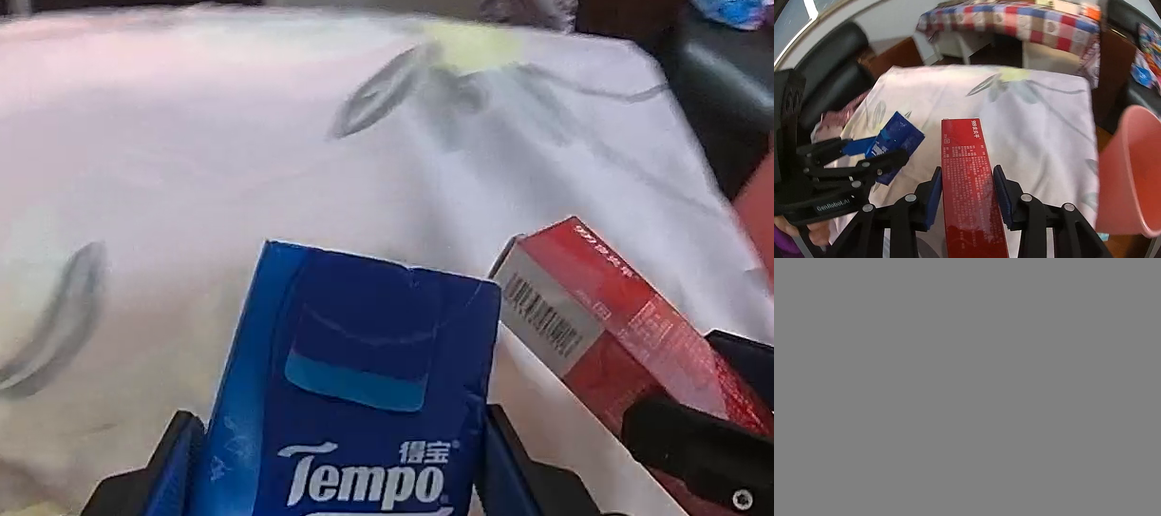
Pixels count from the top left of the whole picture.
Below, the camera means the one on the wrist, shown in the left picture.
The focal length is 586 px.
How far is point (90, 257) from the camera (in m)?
0.20
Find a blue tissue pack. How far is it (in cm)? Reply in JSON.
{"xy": [346, 437], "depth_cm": 10.6}
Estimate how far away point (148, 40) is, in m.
0.24
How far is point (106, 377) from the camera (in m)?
0.17
